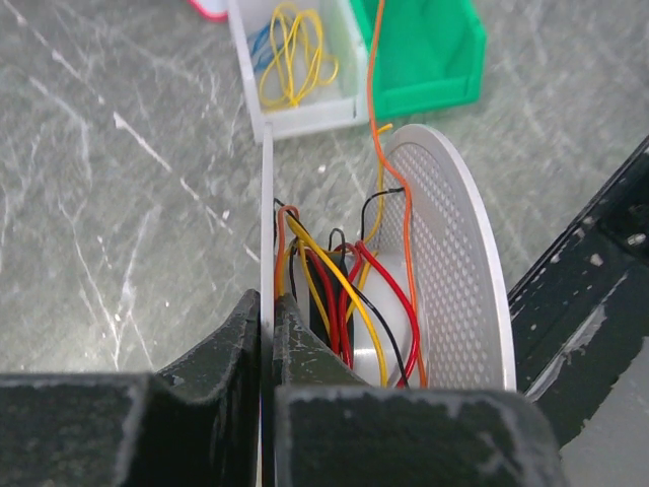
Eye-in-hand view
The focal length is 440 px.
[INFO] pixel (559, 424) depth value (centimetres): 40.8
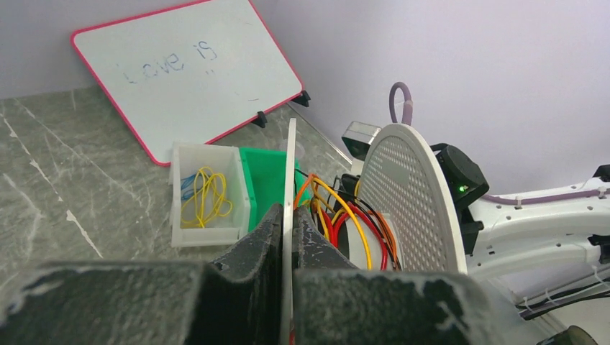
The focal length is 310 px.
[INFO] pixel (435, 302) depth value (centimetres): 3.2
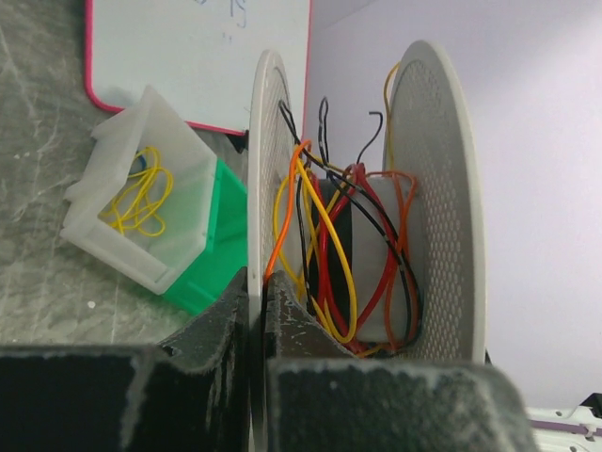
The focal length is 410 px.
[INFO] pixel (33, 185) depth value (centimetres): 34.6
